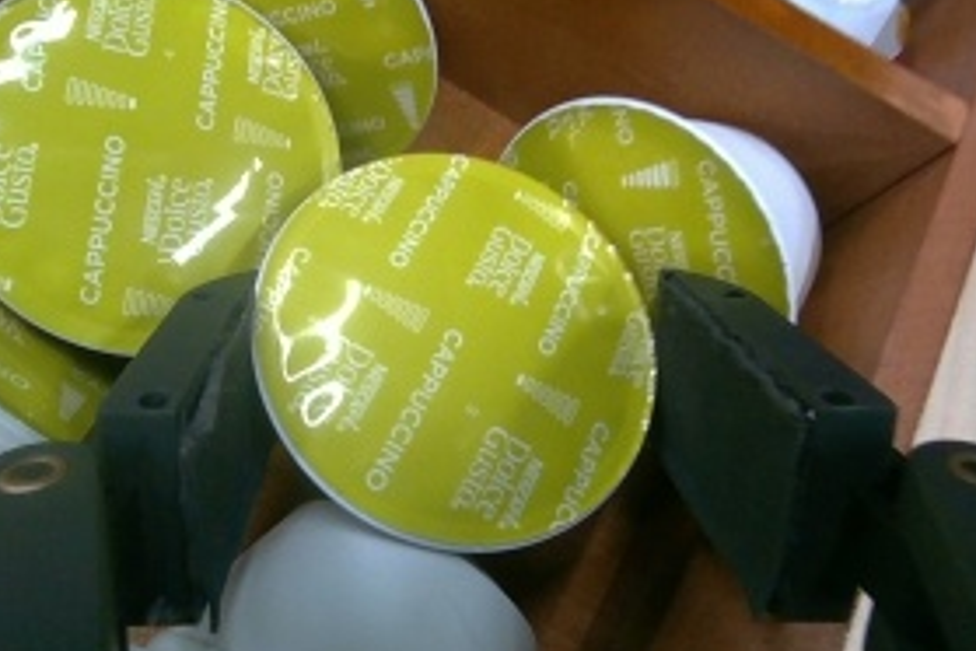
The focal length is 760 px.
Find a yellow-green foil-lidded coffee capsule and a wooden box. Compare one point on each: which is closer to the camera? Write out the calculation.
Yellow-green foil-lidded coffee capsule: pixel (456, 365), depth ≈ 8.1 cm
Wooden box: pixel (582, 5), depth ≈ 12.1 cm
Compare the depths: 8.1 < 12.1
Closer: yellow-green foil-lidded coffee capsule
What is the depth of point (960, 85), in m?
0.112
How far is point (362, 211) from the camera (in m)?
0.085
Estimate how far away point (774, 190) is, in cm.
10.4
